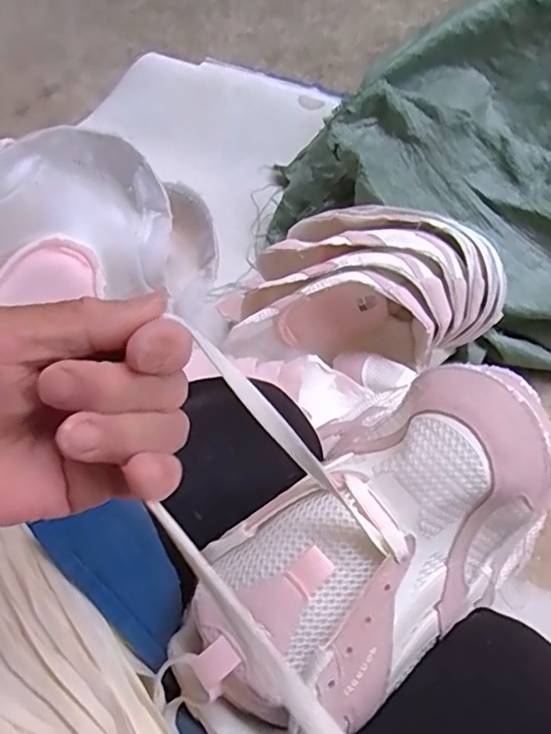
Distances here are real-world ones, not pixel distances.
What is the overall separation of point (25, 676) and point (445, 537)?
225 millimetres

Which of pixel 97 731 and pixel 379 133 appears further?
pixel 379 133

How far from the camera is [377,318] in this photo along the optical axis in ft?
2.250

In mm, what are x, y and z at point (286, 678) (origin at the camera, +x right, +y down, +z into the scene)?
(3, 98, 185)

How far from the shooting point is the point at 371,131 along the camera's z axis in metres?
0.828

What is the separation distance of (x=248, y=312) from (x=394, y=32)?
97.5 centimetres

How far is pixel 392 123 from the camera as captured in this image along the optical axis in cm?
81.7

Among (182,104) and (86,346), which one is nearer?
(86,346)

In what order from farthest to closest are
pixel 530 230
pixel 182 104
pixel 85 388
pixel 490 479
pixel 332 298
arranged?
pixel 182 104
pixel 530 230
pixel 332 298
pixel 490 479
pixel 85 388

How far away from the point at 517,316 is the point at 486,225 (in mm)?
137

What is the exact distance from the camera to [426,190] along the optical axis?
82.9cm

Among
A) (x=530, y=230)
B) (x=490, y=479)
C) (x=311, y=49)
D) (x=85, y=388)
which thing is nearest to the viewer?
(x=85, y=388)

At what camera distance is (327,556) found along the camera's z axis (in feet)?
0.945

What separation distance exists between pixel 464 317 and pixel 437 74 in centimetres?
44.3

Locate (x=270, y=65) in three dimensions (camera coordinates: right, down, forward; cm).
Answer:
(-0.9, -62.5, 122.0)

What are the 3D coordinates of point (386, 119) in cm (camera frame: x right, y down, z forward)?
(15.4, -34.5, 81.9)

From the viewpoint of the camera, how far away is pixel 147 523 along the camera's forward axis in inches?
13.71

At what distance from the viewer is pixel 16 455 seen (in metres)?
0.205

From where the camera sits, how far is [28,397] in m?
0.195

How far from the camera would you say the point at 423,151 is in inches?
32.73

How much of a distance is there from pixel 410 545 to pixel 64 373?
0.608 feet

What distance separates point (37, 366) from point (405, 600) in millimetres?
210

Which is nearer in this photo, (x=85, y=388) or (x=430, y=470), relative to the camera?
(x=85, y=388)
